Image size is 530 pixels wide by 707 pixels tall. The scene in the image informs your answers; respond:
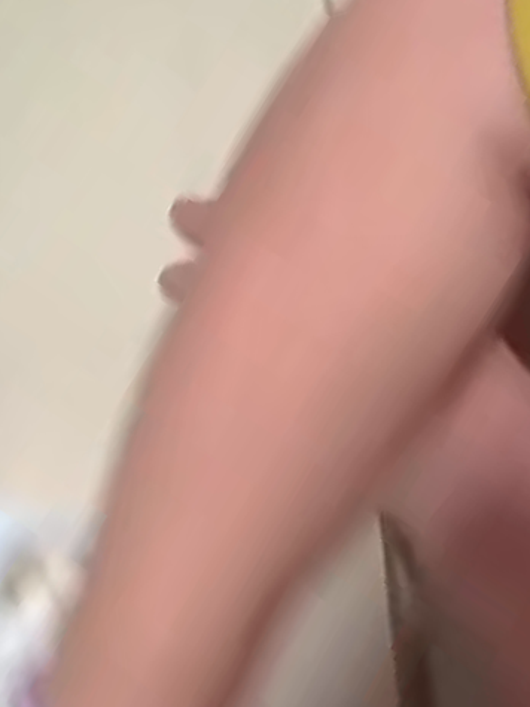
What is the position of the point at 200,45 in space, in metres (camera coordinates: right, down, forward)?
(-0.027, -0.133, 0.398)

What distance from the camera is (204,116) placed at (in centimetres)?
37.2

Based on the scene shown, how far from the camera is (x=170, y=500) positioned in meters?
0.246

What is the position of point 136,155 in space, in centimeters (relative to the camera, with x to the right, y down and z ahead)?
(-5.2, -8.1, 38.3)

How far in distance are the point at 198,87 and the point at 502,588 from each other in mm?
216

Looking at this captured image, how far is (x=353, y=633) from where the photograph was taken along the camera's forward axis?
0.328 metres

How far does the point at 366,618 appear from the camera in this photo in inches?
13.00

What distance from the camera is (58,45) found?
42.2 centimetres

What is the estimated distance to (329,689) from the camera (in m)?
0.321

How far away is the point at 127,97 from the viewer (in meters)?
0.401

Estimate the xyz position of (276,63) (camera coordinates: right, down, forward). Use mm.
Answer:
(5, -110, 354)

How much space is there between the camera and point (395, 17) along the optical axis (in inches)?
8.39

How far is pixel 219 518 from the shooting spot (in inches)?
9.62
